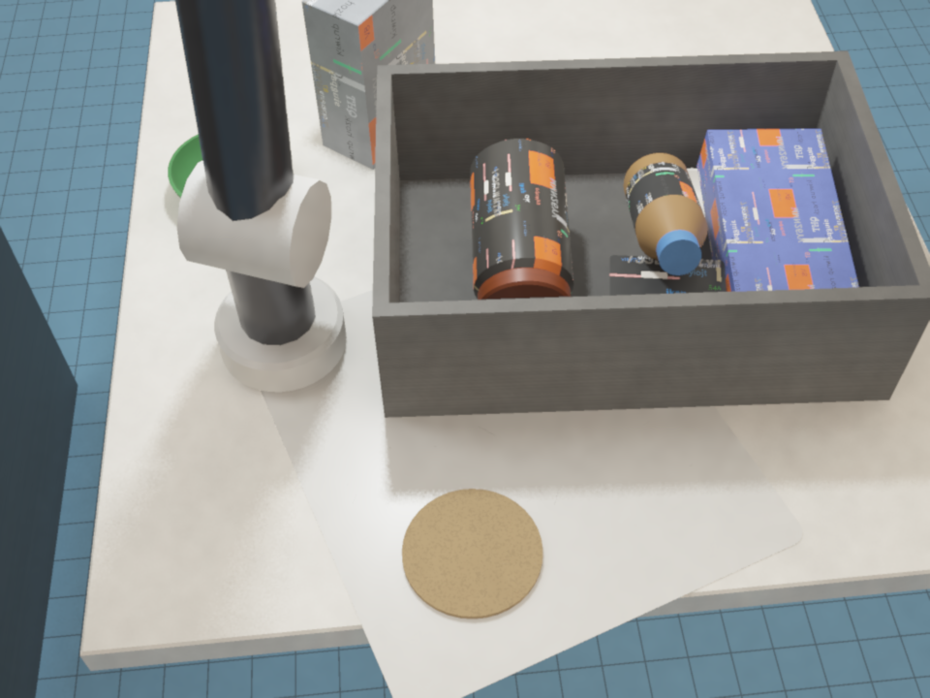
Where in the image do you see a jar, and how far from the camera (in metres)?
[519, 222], 0.830 metres

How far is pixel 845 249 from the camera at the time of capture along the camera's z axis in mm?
835

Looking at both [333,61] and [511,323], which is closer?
[511,323]

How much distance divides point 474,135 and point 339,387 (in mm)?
252

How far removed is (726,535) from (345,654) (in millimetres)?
759

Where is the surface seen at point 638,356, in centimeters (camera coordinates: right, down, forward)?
(12.2, 0.5, 79.4)

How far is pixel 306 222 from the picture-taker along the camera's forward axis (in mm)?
757

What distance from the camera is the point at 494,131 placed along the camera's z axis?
0.952 m

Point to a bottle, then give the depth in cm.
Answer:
(666, 212), 81.2 cm

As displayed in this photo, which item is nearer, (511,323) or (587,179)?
(511,323)

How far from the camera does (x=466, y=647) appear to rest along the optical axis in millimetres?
735

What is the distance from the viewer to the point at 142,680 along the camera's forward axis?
4.588 ft

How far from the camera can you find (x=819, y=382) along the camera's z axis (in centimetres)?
82.7

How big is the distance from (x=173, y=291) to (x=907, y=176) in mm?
1425

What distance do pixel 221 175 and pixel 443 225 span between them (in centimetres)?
27.7

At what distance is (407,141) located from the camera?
3.141 ft

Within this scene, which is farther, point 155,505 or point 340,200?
point 340,200

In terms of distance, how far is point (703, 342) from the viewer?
78.4 cm

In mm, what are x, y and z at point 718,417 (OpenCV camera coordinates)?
(189, 51, 841)
